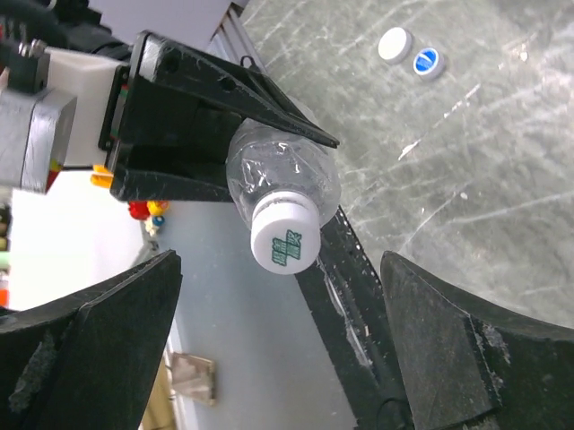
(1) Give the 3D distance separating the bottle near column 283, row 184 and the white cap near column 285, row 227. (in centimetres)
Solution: Close to 3.4 cm.
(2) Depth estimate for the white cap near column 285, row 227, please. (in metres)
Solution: The camera is 0.144 m from the white cap near column 285, row 227.
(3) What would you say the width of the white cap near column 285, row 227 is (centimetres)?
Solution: My estimate is 2.9 cm.
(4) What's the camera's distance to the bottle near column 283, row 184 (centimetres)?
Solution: 17.1 cm from the camera.
